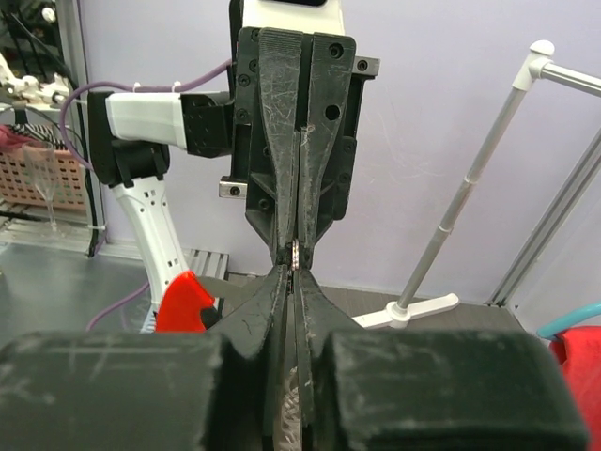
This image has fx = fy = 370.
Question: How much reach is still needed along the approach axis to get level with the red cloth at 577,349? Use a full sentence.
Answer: Only counting the approach direction, the red cloth at 577,349 is forward of the fingertip plane by 4.6 cm.

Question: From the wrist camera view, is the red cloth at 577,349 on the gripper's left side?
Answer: no

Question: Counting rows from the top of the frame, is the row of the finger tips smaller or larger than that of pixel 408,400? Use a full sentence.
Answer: The row number is smaller for the finger tips.

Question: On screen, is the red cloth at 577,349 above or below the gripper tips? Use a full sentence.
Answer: In the camera image, the red cloth at 577,349 is below the gripper tips.

